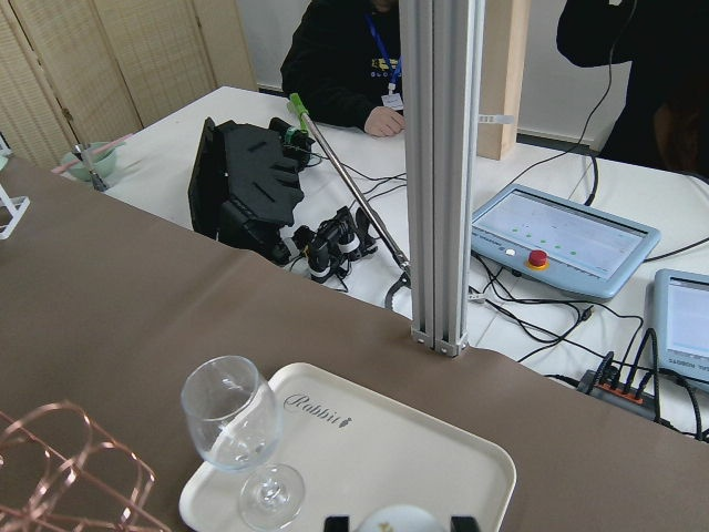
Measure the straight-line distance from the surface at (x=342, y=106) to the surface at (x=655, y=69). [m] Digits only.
0.78

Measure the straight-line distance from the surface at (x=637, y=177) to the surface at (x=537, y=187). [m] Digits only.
0.20

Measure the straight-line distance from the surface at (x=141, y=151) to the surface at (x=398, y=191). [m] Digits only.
0.76

